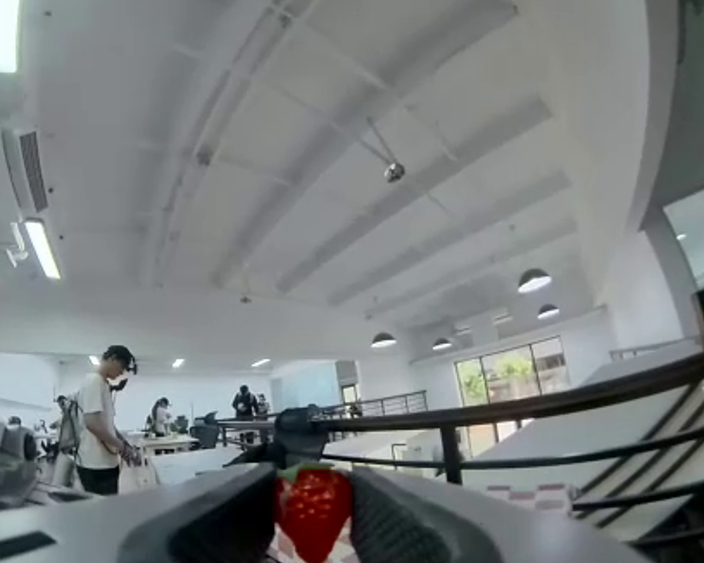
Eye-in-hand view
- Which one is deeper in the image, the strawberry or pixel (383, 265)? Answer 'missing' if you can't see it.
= pixel (383, 265)
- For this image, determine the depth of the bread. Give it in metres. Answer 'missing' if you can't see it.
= missing
